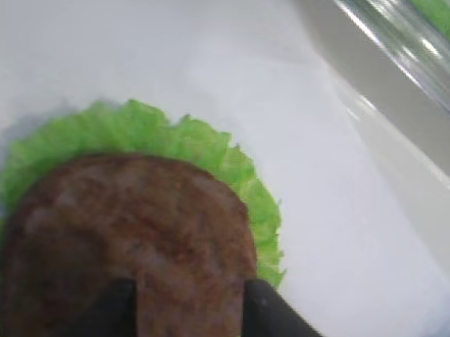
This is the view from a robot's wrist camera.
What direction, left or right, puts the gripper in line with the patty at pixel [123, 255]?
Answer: left
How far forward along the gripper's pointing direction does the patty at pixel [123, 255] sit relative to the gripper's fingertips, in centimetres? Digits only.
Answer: 4.3
